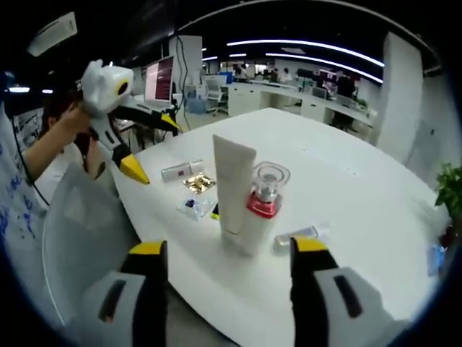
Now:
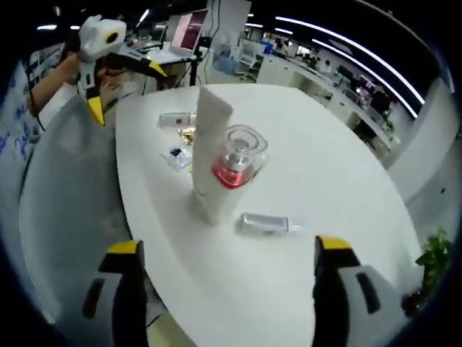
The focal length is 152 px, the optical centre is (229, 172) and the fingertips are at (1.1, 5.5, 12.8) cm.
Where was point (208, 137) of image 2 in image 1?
[234, 180]
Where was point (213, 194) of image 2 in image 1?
[250, 229]
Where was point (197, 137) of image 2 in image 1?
[222, 183]
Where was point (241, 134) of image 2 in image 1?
[268, 170]
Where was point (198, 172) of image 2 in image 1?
[227, 214]
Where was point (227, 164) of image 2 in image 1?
[261, 198]
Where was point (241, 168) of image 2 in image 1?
[273, 198]
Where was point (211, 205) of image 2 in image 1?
[248, 239]
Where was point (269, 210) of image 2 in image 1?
[297, 225]
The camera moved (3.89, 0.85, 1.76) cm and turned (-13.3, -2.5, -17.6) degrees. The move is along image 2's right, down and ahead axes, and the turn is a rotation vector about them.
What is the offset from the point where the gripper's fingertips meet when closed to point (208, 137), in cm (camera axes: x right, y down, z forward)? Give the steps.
Match in image 1: (234, 180)
Lens distortion: small
With the camera's turn undone = (234, 180) rotated by (13.3, 2.5, 17.6) degrees = (243, 147)
Parallax in x = 243 - 208 = 35 px
Pixels from centre = 243 - 229 = 14 px
Depth = (focal length * move right - pixels from centre * move ahead) / parallax = (152 * 3.89 - 14 * 1.76) / 35 = (591.28 - 24.64) / 35 = 566.64 / 35 = 16.2 cm
Right of the camera = (x - centre x) * depth / focal length = (208 - 229) * 16.2 / 152 = -2.2 cm
Down from the camera = (y - centre y) * depth / focal length = (137 - 172) * 16.2 / 152 = -3.7 cm
Offset = (right, down, depth) - fingertips = (-2.2, -3.7, 16.2) - (1.1, 5.5, 12.8) = (-3.3, -9.2, 3.4) cm
Between the fingers? no
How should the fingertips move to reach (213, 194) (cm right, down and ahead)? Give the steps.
Match in image 1: (250, 229)
Lens distortion: small
With the camera's turn undone = (250, 229) rotated by (13.3, 2.5, 17.6) degrees = (243, 196)
Parallax in x = 243 - 213 = 30 px
Pixels from centre = 243 - 229 = 14 px
Depth = (focal length * move right - pixels from centre * move ahead) / parallax = (152 * 3.89 - 14 * 1.76) / 30 = (591.28 - 24.64) / 30 = 566.64 / 30 = 18.9 cm
Right of the camera = (x - centre x) * depth / focal length = (213 - 229) * 18.9 / 152 = -2.0 cm
Down from the camera = (y - centre y) * depth / focal length = (194 - 172) * 18.9 / 152 = 2.7 cm
Offset = (right, down, depth) - fingertips = (-2.0, 2.7, 18.9) - (1.1, 5.5, 12.8) = (-3.1, -2.8, 6.1) cm
Between the fingers? no
